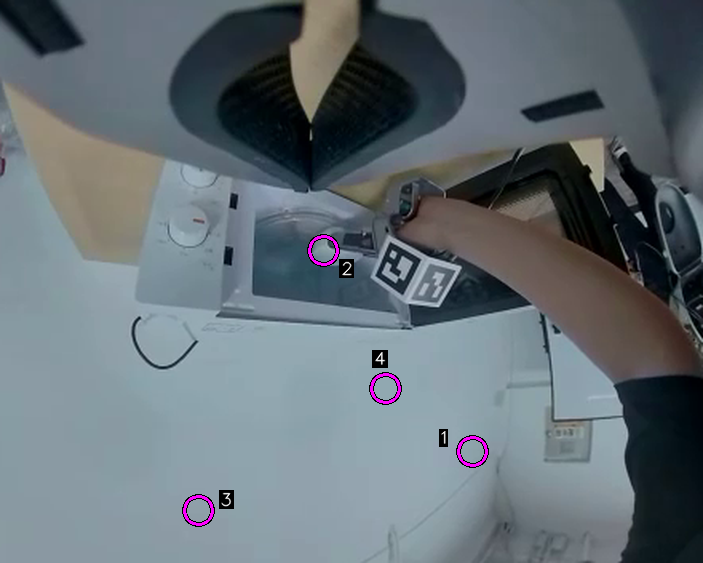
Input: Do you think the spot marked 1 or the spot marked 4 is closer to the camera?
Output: The spot marked 4
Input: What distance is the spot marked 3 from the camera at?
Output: 44.1 centimetres
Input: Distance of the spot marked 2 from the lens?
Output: 42.0 centimetres
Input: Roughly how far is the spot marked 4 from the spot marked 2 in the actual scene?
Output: 89.1 centimetres
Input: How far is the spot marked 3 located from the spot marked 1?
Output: 183.7 centimetres
